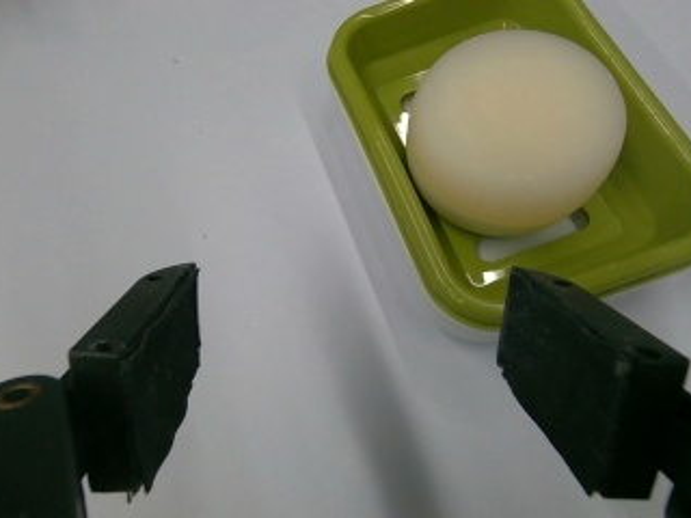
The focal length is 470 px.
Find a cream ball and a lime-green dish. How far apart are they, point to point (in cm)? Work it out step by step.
Cream ball: at (515, 134), depth ≈ 13.9 cm
Lime-green dish: at (655, 212), depth ≈ 15.6 cm
Gap across the image ≈ 5.9 cm
Depth gap = 15.6 - 13.9 = 1.7 cm
Straight-line distance = sqrt(gap across the image^2 + depth gap^2) = sqrt(5.9^2 + 1.7^2) = 6.1 cm
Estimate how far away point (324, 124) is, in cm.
20.4
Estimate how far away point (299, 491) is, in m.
0.15
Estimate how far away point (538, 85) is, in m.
0.14
